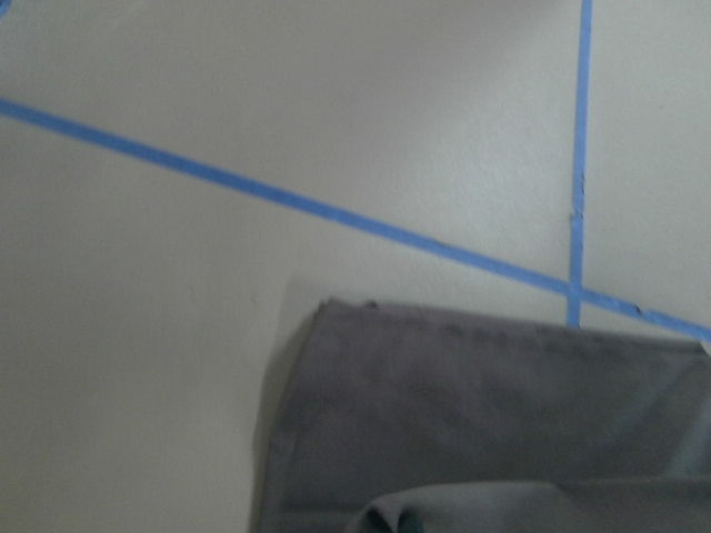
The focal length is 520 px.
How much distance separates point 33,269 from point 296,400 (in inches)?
6.05

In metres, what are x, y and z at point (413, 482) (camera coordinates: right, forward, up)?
(0.031, 0.277, -0.114)

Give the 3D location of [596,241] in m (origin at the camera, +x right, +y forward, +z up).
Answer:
(0.169, 0.363, 0.020)

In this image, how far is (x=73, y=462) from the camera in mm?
245

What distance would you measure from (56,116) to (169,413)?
186 millimetres

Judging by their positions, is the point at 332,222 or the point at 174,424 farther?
the point at 332,222

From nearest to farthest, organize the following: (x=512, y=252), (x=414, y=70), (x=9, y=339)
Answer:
(x=9, y=339)
(x=512, y=252)
(x=414, y=70)

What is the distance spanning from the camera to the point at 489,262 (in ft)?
1.101

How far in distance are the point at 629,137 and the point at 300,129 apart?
26.2cm

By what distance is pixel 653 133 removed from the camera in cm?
41.5

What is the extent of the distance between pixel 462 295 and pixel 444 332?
0.028 metres

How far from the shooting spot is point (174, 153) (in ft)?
1.016

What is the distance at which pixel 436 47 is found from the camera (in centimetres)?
38.9

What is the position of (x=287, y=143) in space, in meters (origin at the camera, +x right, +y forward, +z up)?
(-0.044, 0.330, 0.080)

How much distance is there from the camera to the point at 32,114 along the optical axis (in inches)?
11.75

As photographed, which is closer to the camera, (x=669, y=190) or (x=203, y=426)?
(x=203, y=426)

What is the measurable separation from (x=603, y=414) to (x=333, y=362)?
0.171m

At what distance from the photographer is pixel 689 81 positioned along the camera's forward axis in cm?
44.7

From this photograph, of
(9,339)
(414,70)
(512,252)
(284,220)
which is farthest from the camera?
(414,70)

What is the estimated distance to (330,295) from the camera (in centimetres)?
30.3

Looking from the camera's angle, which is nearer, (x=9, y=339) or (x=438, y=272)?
(x=9, y=339)

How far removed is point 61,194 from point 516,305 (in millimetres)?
276

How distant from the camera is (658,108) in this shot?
42.6 centimetres
